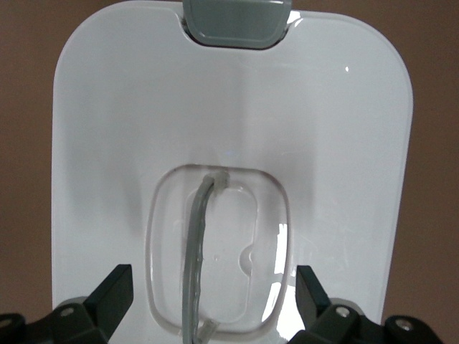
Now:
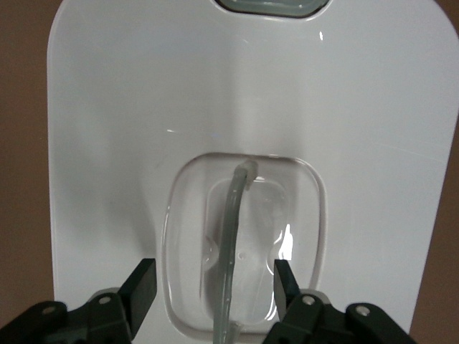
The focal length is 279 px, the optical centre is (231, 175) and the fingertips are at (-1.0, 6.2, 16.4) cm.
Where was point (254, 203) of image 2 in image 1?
[227, 208]
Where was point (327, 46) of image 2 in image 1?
[286, 73]
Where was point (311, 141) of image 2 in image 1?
[276, 155]
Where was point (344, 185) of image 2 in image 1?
[308, 195]
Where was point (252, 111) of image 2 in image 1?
[223, 128]
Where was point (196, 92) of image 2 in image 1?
[174, 113]
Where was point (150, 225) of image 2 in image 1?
[136, 228]
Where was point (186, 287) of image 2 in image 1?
[167, 286]
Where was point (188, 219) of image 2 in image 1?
[169, 223]
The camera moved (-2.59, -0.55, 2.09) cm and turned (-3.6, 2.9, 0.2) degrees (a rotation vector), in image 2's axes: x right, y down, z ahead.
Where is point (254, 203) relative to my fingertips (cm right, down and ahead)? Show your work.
In image 1: (227, 208)
Lens distortion: small
Without the rotation = (227, 208) rotated by (3.6, -2.9, -0.2) degrees = (213, 190)
Disparity in x = 213 − 254 = -41 px
Pixels from centre = 213 − 231 = -18 px
Depth = (focal length × move right − pixels from centre × move ahead) ÷ disparity = (279 × (-2.59) − (-18) × 2.09) ÷ (-41) = (-722.61 − (-37.62)) ÷ (-41) = -684.99 ÷ (-41) = 16.7 cm
Right of the camera = (x − centre x) × depth ÷ focal length = (254 − 231) × 16.7 ÷ 279 = 1.4 cm
Down from the camera = (y − centre y) × depth ÷ focal length = (203 − 175) × 16.7 ÷ 279 = 1.7 cm
From the fingertips = (right, down, depth) − fingertips = (1.4, 1.7, 16.7) − (-1.0, 6.2, 16.4) = (2.4, -4.5, 0.3) cm
Would the fingertips close on that exact spot? no
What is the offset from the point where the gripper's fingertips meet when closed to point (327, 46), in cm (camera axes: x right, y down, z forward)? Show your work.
In image 1: (286, 73)
Lens distortion: small
Without the rotation = (286, 73) rotated by (3.6, -2.9, -0.2) degrees = (272, 53)
Disparity in x = 272 − 327 = -55 px
Pixels from centre = 272 − 231 = 41 px
Depth = (focal length × move right − pixels from centre × move ahead) ÷ disparity = (279 × (-2.59) − 41 × 2.09) ÷ (-55) = (-722.61 − 85.69) ÷ (-55) = -808.3 ÷ (-55) = 14.7 cm
Right of the camera = (x − centre x) × depth ÷ focal length = (327 − 231) × 14.7 ÷ 279 = 5.1 cm
Down from the camera = (y − centre y) × depth ÷ focal length = (46 − 175) × 14.7 ÷ 279 = -6.8 cm
From the fingertips = (right, down, depth) − fingertips = (5.1, -6.8, 14.7) − (-1.0, 6.2, 16.4) = (6.1, -13.0, -1.7) cm
Would the fingertips close on that exact spot? no
